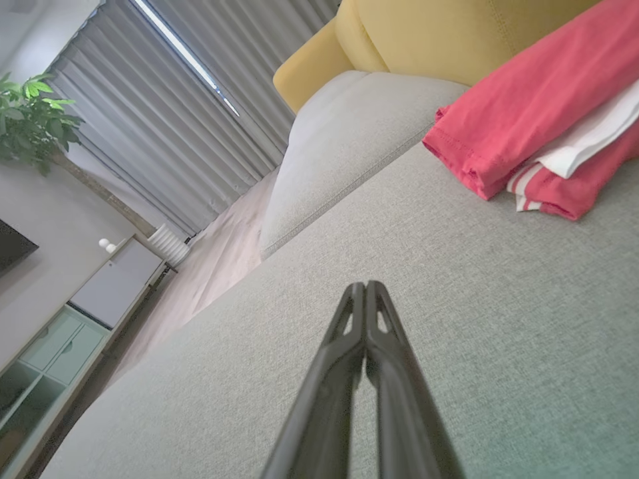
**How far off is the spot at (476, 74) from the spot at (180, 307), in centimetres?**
216.4 centimetres

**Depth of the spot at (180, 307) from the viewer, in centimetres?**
223.7 centimetres

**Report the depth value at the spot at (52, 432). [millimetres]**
1796 millimetres

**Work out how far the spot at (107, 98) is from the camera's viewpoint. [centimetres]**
358.1 centimetres

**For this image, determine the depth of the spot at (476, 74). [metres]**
0.595 metres

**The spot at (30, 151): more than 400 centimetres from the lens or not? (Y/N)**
N

